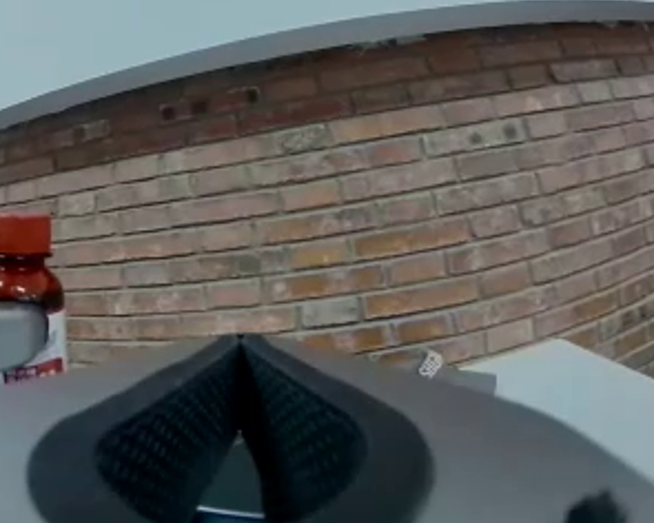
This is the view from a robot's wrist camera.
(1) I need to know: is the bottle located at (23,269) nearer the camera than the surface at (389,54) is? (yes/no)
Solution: yes
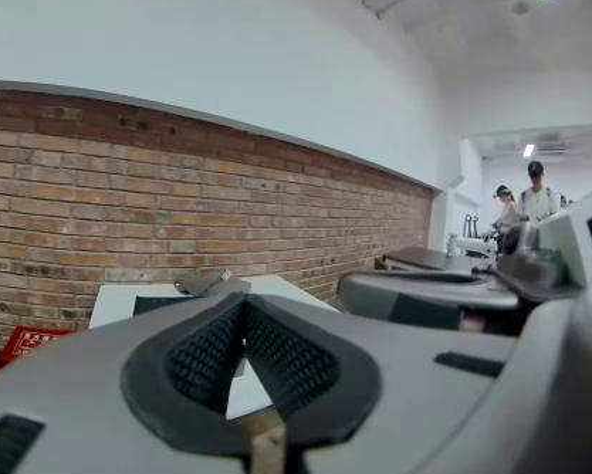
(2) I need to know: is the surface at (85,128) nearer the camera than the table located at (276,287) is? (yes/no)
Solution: yes
